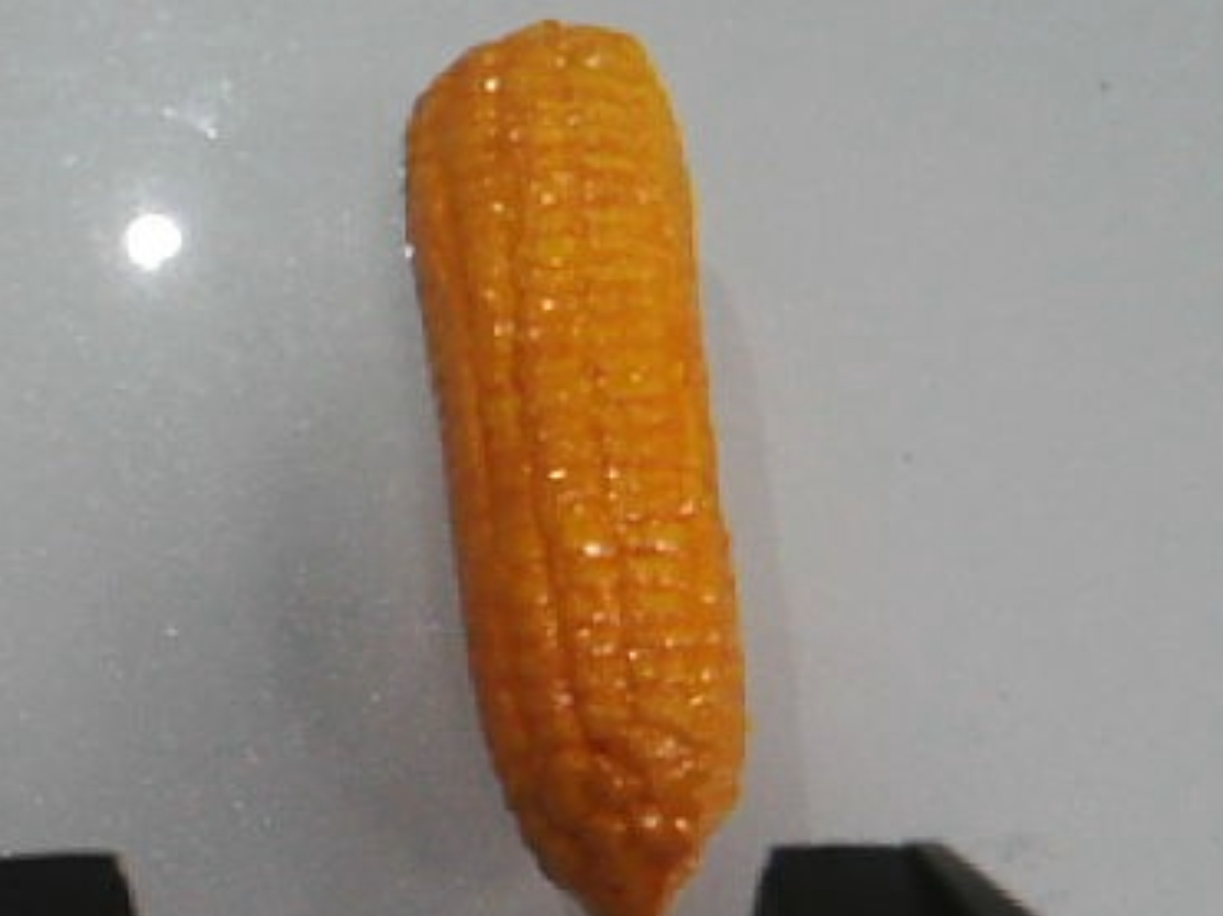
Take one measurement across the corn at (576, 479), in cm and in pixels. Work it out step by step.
Real size ≈ 3.7 cm
Edge pixels: (448, 493), (717, 464)
Apparent size = √((717 - 448)² + (493 - 464)²) = 271 px
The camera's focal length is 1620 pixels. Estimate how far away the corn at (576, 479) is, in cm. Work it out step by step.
Depth = focal length · real size / apparent size = 1620 · 3.7 / 271 = 22.1 cm
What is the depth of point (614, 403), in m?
0.220
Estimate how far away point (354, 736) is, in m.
0.253
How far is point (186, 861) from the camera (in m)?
0.249
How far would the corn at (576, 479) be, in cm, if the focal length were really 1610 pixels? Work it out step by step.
Depth = focal length · real size / apparent size = 1610 · 3.7 / 271 = 22.0 cm
